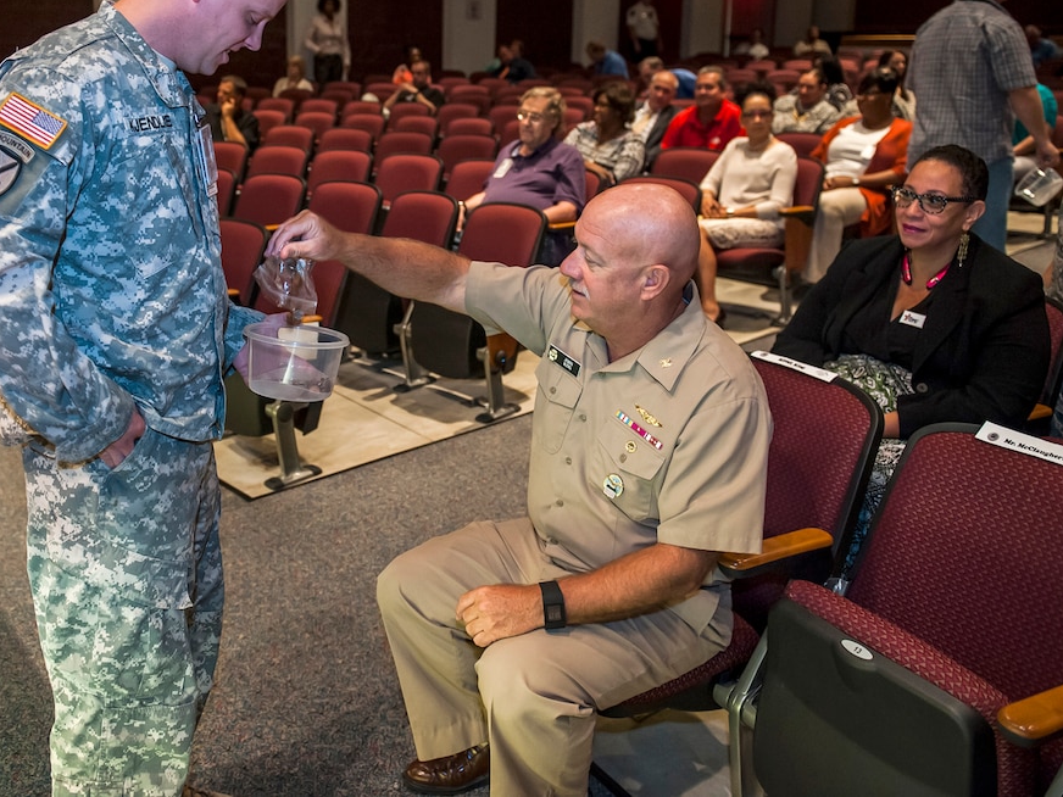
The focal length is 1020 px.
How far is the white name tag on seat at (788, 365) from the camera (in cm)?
194.8
